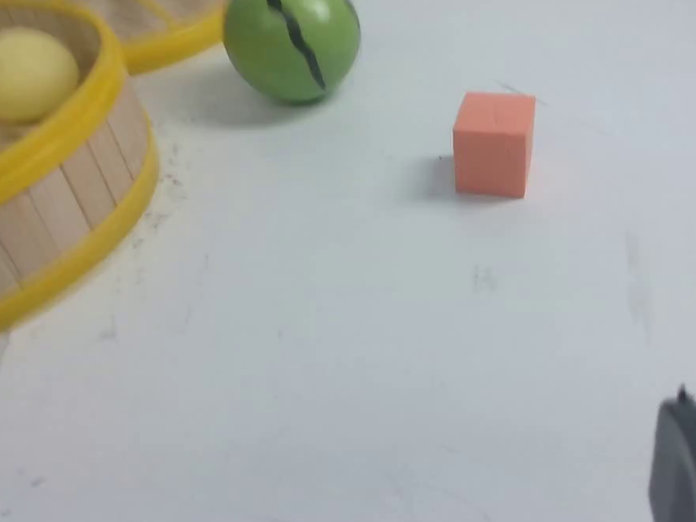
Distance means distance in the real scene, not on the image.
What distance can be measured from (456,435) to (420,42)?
30.0cm

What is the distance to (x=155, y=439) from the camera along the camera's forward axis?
0.264 m

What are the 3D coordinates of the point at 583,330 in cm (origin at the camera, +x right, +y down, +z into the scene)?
(9.0, 2.7, 26.6)

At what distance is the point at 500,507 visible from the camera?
0.219 metres

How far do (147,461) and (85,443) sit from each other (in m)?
0.027

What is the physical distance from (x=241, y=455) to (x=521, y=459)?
97 millimetres

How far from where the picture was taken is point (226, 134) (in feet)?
1.356

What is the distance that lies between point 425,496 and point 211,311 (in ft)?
0.420

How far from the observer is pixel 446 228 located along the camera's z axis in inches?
12.75

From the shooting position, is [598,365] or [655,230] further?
[655,230]

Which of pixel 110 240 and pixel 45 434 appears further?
pixel 110 240

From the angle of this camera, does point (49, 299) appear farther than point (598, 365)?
Yes

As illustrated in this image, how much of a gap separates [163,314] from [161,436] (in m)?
0.064

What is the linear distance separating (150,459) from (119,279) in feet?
0.337

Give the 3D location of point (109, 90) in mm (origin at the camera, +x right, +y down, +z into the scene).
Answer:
(-105, -76, 335)

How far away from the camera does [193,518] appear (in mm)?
237

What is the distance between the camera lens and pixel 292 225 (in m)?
0.344

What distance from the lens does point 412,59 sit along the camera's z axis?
0.448m

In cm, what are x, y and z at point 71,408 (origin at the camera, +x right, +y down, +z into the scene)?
(-10.4, 5.6, 28.2)

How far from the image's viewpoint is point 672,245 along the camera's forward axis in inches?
11.50

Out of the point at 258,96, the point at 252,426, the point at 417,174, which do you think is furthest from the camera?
the point at 258,96

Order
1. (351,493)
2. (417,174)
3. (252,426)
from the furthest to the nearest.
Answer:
(417,174) → (252,426) → (351,493)

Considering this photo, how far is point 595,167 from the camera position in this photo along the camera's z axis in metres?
0.340
